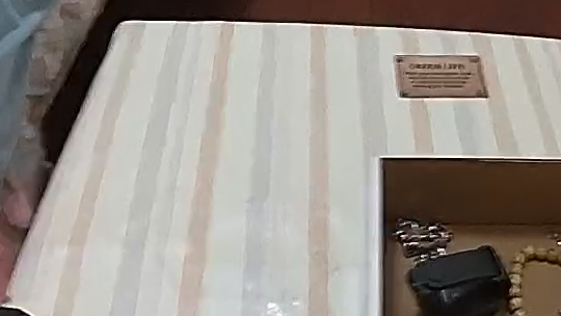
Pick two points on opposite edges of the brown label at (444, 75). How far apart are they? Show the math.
Physical span ≈ 7.6 cm
Edges: (396, 75), (483, 75)
Apparent span = 483 − 396 = 87 px
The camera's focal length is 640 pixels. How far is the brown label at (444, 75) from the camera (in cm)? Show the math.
Depth = focal length × physical span ÷ apparent span = 640 × 7.6 ÷ 87 = 55.9 cm
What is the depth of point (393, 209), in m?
0.414
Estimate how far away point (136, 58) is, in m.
0.550
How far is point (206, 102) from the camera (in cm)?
51.1
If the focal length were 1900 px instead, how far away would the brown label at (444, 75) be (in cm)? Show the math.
Depth = focal length × physical span ÷ apparent span = 1900 × 7.6 ÷ 87 = 166.0 cm
